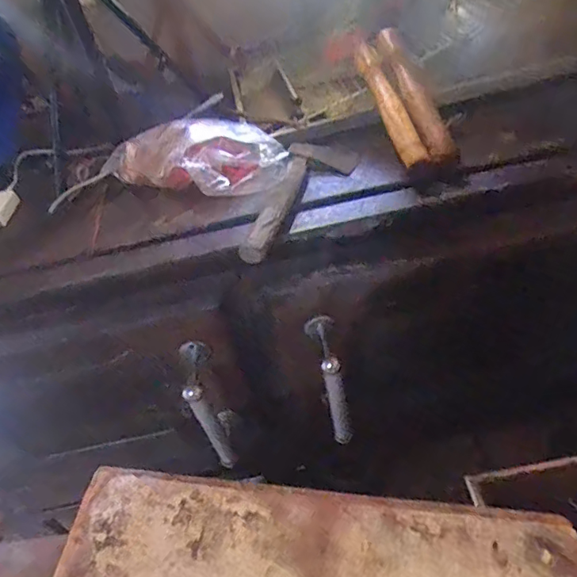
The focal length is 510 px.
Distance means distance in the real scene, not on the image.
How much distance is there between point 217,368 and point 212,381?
24 mm

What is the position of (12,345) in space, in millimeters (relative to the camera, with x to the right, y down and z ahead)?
(-378, 79, 694)

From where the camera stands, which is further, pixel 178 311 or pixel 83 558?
pixel 178 311

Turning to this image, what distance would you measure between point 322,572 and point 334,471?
0.348 m

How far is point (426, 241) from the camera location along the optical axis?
0.695 m

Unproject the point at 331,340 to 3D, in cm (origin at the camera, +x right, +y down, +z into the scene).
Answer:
(6.4, 7.7, 74.9)

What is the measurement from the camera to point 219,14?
3.436 ft

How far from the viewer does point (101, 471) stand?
644 mm

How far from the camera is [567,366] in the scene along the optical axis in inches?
34.26

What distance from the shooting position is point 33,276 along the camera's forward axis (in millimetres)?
707

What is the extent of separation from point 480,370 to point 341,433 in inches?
10.86

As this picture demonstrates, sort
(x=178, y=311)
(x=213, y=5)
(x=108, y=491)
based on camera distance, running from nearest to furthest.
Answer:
1. (x=108, y=491)
2. (x=178, y=311)
3. (x=213, y=5)

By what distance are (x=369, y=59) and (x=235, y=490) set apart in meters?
0.612

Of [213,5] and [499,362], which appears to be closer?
[499,362]

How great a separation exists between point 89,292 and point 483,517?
1.914 feet

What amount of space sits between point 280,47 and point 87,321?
2.512 feet

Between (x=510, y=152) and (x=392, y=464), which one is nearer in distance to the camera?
(x=510, y=152)

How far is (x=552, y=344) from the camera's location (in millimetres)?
849

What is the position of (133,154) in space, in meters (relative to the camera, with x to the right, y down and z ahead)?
(-0.218, -0.188, 0.715)

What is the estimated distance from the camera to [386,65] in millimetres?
715

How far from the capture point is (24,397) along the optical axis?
0.792 m

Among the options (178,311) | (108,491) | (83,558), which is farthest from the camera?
(178,311)

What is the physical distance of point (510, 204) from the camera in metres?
0.683
